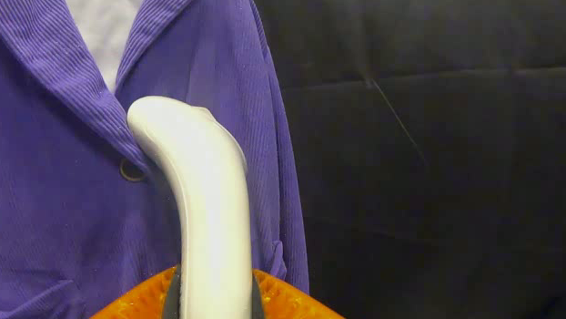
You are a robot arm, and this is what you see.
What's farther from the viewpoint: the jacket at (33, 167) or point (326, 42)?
point (326, 42)
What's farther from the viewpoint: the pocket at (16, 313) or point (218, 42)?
point (218, 42)
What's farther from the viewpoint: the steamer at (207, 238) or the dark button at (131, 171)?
the dark button
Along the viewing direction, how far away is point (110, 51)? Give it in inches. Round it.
8in
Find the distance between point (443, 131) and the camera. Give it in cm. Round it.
54cm
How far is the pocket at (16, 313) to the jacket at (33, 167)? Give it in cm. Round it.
14cm
